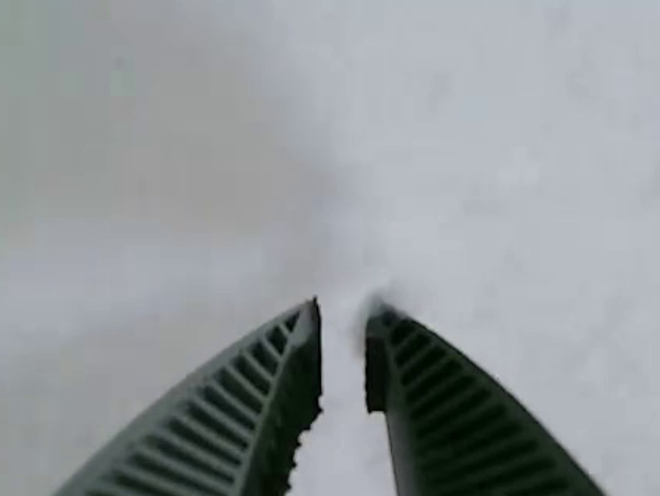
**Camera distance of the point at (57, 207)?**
about 14.8 centimetres

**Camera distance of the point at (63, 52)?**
about 14.2 centimetres

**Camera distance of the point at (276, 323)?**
about 12.4 centimetres

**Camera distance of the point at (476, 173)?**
about 14.5 centimetres

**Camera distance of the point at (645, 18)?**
about 13.9 centimetres

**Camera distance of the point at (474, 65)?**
about 14.1 centimetres

